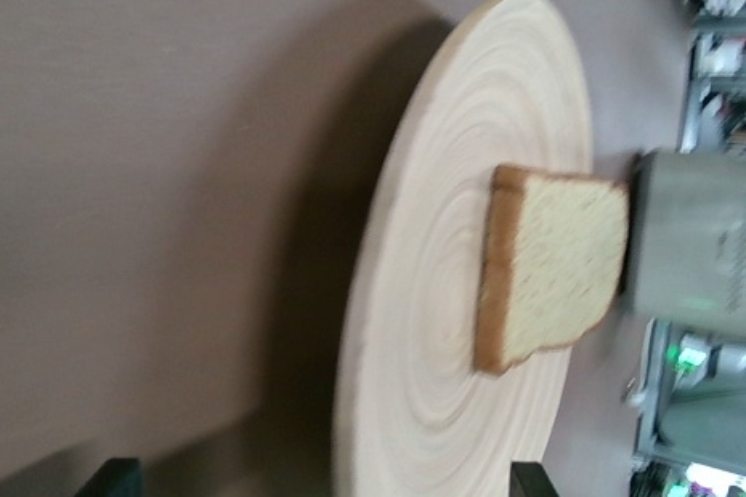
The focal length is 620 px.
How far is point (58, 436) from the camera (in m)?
0.147
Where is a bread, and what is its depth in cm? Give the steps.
Location: (557, 226)
Opposite edges: (541, 349), (563, 176)
Apparent span = √((563 - 541)² + (349 - 176)²) = 174 px
True span ≈ 9.7 cm
Distance = focal length × true span / apparent span = 620 × 9.7 / 174 = 34.6 cm
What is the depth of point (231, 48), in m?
0.180
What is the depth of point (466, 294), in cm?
30.8
